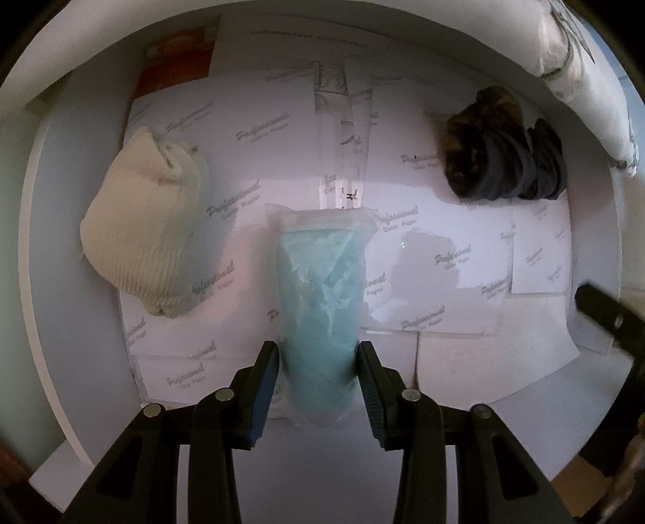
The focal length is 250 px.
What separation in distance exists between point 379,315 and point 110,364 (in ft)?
0.55

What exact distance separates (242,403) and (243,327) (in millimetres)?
66

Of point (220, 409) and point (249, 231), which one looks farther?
point (249, 231)

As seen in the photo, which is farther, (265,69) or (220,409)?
(265,69)

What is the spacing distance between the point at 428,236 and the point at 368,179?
1.91 inches

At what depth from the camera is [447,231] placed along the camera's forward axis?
0.14 m

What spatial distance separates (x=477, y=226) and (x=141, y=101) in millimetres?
250

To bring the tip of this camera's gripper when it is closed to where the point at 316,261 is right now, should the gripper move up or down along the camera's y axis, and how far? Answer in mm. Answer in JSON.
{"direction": "up", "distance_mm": 42}

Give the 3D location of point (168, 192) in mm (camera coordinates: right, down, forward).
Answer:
(-60, -35, 83)

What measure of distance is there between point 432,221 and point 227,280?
4.87 inches

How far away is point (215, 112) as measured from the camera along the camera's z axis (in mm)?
115

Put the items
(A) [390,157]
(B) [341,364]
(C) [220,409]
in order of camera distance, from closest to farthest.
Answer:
(C) [220,409] → (B) [341,364] → (A) [390,157]

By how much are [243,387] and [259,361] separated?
1.7 centimetres

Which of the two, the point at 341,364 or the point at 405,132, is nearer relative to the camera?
the point at 341,364

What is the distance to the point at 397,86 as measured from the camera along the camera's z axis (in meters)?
0.13

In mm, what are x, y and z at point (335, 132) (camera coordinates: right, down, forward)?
(10, -84, 125)

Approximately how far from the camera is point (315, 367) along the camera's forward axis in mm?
108

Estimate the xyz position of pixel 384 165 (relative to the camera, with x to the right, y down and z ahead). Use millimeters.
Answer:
(39, -67, 130)

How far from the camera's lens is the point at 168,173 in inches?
3.09

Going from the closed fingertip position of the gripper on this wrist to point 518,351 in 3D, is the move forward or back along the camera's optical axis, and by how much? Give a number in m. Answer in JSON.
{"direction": "forward", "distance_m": 0.024}

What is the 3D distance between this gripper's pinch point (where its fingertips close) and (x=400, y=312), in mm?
50

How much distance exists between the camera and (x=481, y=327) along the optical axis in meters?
0.14

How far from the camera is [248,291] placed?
0.434 feet

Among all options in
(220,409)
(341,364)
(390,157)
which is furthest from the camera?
(390,157)

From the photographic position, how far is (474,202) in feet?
0.46

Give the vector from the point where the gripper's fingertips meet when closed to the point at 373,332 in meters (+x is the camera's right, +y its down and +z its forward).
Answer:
(0.032, -0.005, 0.007)

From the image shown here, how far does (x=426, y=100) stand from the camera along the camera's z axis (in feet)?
0.44
